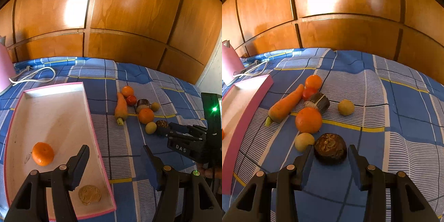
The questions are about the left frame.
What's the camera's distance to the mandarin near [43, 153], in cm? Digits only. 13.1
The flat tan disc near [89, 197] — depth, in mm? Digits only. 107
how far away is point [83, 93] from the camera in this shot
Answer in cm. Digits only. 26.1
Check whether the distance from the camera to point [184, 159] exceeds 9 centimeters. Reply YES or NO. YES.
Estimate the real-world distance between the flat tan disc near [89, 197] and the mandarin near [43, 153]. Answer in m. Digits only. 0.098
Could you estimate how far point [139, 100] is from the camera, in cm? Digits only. 27.3
